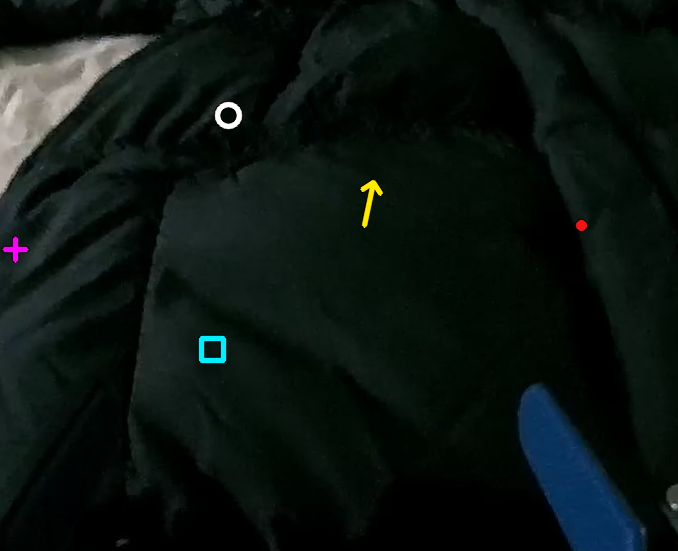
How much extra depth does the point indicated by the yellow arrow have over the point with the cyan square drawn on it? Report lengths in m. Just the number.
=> 0.046
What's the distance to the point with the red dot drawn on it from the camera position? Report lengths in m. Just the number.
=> 0.225
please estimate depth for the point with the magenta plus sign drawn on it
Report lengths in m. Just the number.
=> 0.221
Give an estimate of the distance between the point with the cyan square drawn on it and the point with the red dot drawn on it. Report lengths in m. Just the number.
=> 0.158
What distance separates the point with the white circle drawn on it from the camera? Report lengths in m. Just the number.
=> 0.272
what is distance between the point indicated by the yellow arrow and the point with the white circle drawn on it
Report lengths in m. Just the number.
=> 0.093
